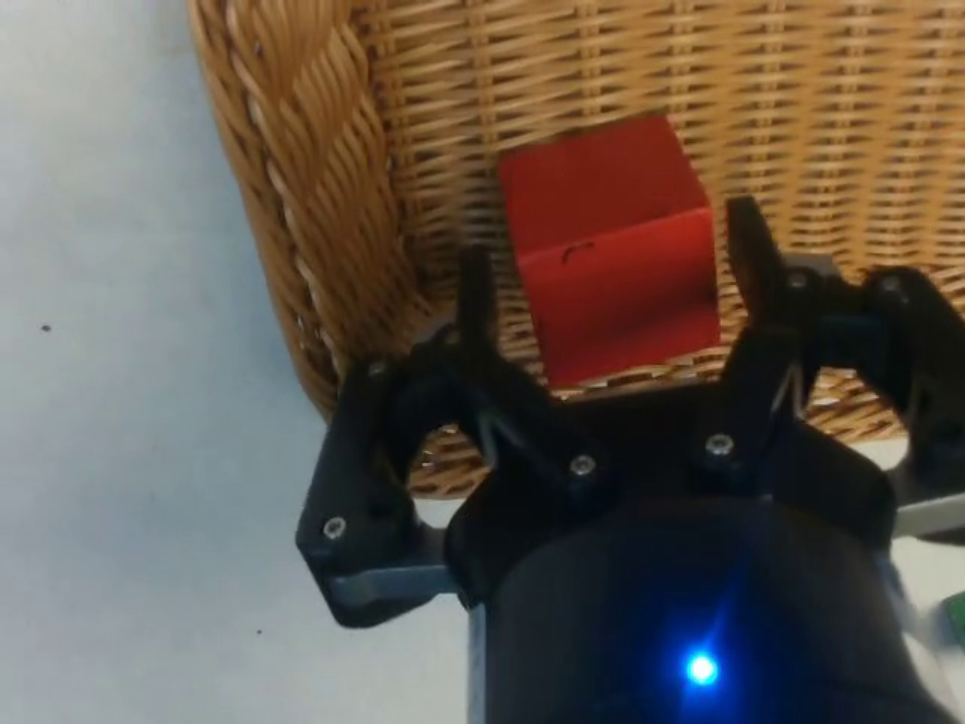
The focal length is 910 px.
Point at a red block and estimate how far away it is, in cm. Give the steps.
Position in the image: (593, 193)
Edge pixels: (587, 132), (646, 366)
Span in pixels = √((646 − 587)² + (366 − 132)²) = 241 px
Actual span ≈ 6.8 cm
Distance = focal length × actual span / span in pixels = 910 × 6.8 / 241 = 25.7 cm
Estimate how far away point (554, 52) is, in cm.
24.9
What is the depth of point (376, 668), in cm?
45.9
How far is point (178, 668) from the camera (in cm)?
44.2
